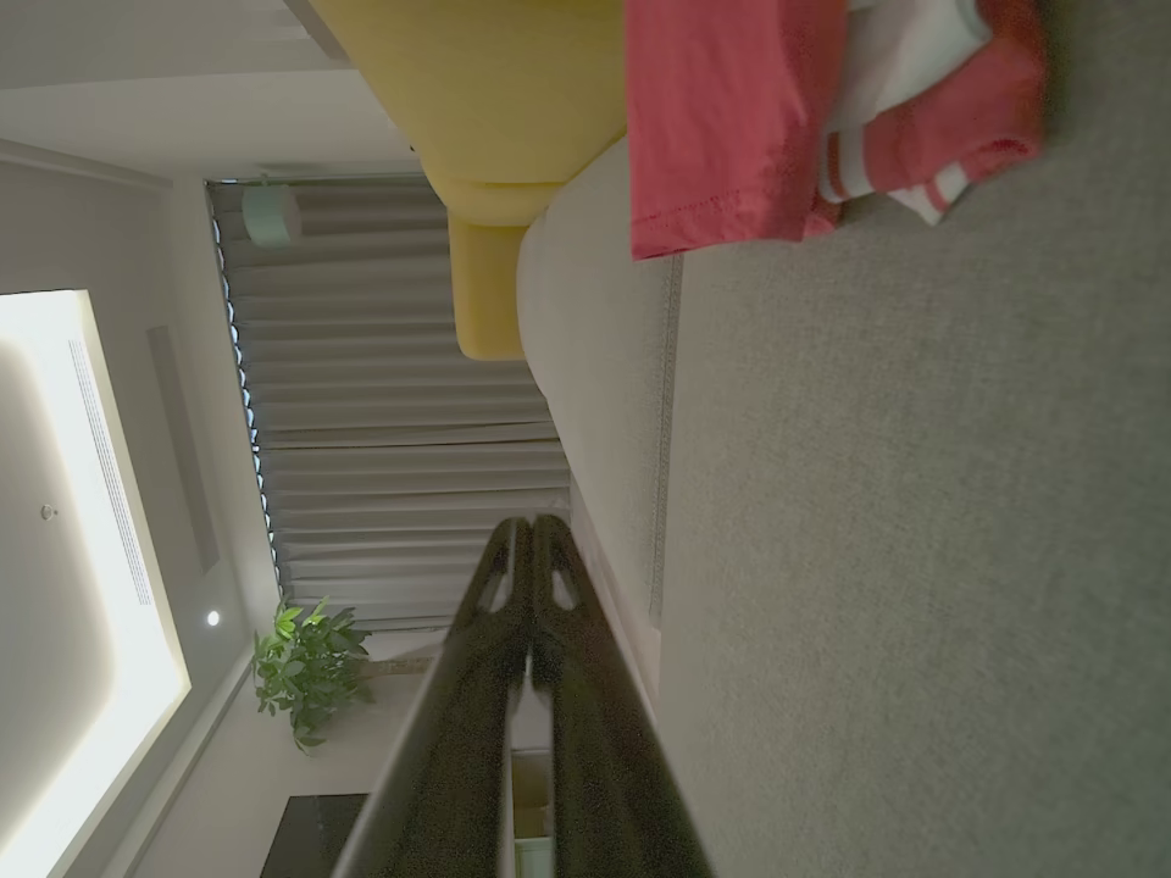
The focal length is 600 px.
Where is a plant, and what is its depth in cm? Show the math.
Position in the image: (310, 656)
Opposite edges: (256, 683), (361, 669)
Size in the image = sqrt((361 - 256)**2 + (683 - 669)**2) = 106 px
Physical size ~ 58.8 cm
Distance from the camera = focal length * physical size / size in the image = 600 * 58.8 / 106 = 332.8 cm
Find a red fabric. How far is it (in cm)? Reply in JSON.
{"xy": [733, 59], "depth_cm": 18.0}
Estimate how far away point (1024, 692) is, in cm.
12.7
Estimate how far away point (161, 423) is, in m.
3.328
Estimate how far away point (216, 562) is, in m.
3.906
